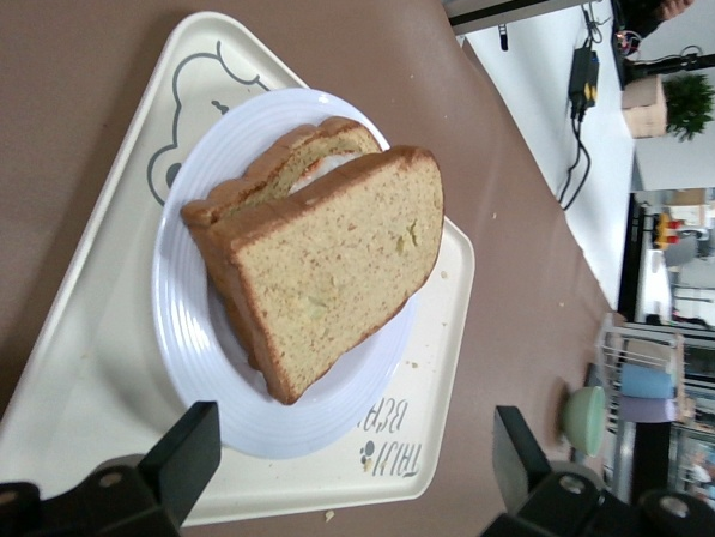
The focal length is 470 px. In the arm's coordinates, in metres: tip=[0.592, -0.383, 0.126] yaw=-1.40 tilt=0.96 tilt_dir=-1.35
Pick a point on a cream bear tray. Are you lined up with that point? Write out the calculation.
Cream bear tray: pixel (94, 402)
Spot straight below the gripper: (194, 380)
Gap right in the image ≈ -0.032 m
Gap up in the image ≈ -0.006 m
Image right, in the arm's axes = (cos(yaw), sin(yaw)) = (cos(-1.40), sin(-1.40)) = (0.170, -0.985)
Image up, in the arm's axes = (-sin(yaw), cos(yaw)) = (0.985, 0.170)
Move = gap right × image right + gap up × image up = -0.032 × (0.170, -0.985) + (-0.006) × (0.985, 0.170) = (-0.011, 0.030) m
Target = tip + move = (0.592, -0.383) + (-0.011, 0.030) = (0.581, -0.353) m
Length of the move = √((-0.011)² + 0.030²) = 0.032 m
Lined up (within 0.02 m)? 0.032 ≥ 0.02, so no
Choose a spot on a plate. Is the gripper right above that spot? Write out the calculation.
Plate: pixel (206, 362)
Spot straight below the gripper: (194, 380)
Gap right in the image ≈ 0.006 m
Gap up in the image ≈ 0.008 m
Image right, in the arm's axes = (cos(yaw), sin(yaw)) = (cos(-1.40), sin(-1.40)) = (0.170, -0.985)
Image up, in the arm's axes = (-sin(yaw), cos(yaw)) = (0.985, 0.170)
Move = gap right × image right + gap up × image up = 0.006 × (0.170, -0.985) + 0.008 × (0.985, 0.170) = (0.009, -0.005) m
Target = tip + move = (0.592, -0.383) + (0.009, -0.005) = (0.601, -0.388) m
Length of the move = √(0.009² + (-0.005)²) = 0.010 m
Lined up (within 0.02 m)? 0.010 < 0.02, so yes
